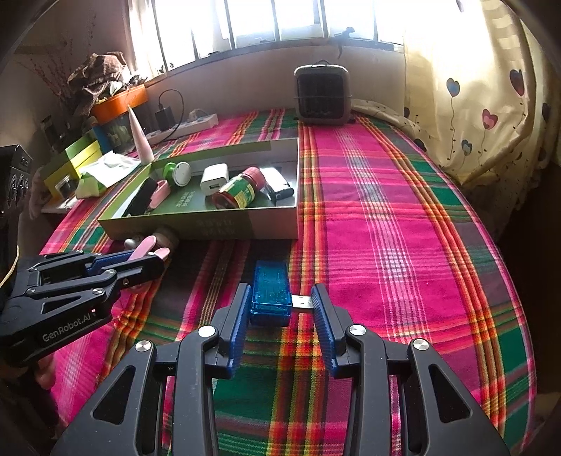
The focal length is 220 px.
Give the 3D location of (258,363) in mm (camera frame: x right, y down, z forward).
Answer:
(-12, 79, 116)

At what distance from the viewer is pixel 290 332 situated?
0.130m

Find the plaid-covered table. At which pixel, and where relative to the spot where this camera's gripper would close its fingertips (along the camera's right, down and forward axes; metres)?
(403, 245), offset (0.106, -0.028, 0.036)

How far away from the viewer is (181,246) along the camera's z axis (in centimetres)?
19.8

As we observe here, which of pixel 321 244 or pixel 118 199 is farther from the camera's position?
pixel 118 199

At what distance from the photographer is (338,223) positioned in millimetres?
193

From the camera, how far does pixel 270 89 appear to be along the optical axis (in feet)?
1.738

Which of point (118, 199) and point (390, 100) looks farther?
point (390, 100)

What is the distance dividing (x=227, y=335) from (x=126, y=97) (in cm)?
81.7

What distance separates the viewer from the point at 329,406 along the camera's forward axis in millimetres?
92

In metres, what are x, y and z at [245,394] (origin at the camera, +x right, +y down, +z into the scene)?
(-0.020, 0.095, 0.102)

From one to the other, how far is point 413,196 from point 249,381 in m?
0.238

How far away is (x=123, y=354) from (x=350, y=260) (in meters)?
0.200

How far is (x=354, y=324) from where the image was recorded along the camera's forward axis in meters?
0.080

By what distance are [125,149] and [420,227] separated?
2.775ft

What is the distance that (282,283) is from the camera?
123 mm

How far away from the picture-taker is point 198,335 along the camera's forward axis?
7.4cm

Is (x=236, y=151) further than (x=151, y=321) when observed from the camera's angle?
Yes
